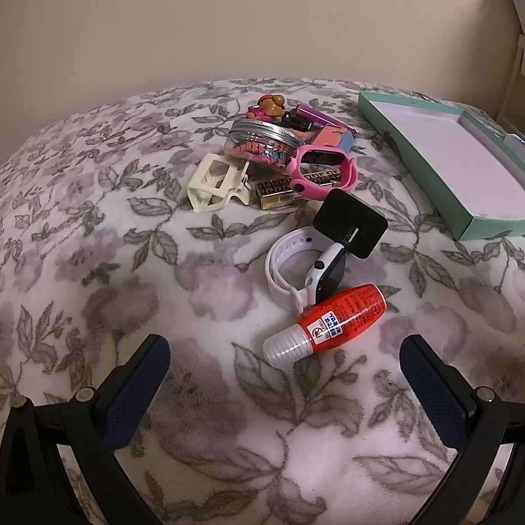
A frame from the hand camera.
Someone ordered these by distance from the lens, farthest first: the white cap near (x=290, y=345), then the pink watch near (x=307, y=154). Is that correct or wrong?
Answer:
wrong
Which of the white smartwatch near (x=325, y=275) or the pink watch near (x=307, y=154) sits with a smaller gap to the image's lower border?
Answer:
the white smartwatch
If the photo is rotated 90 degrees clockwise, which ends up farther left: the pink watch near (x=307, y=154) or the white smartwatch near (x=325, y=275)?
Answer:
the white smartwatch
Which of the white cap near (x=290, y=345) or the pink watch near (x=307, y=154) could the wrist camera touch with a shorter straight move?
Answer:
the white cap
